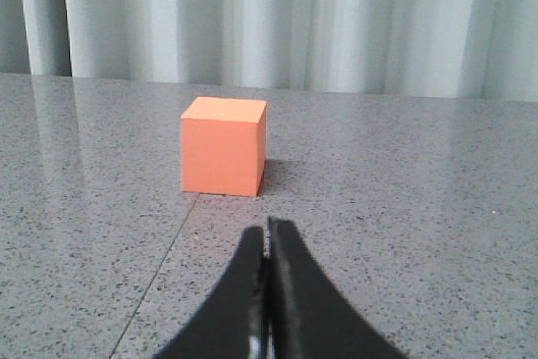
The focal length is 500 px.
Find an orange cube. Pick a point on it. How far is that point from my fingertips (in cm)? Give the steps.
Where the fingertips would meet: pixel (273, 260), depth ≈ 11.7 cm
Orange cube: pixel (224, 145), depth ≈ 38.5 cm
Forward = object depth - fingertip depth = 38.5 - 11.7 = 26.8 cm
Right of the fingertips ≈ -3.1 cm
Down from the fingertips ≈ -1.5 cm
Straight-line distance = √(forward² + right² + down²) = √(26.8² + (-3.1)² + (-1.5)²) = 27.0 cm
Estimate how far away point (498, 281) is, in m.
0.298
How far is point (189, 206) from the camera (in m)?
0.379
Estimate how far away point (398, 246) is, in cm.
33.2
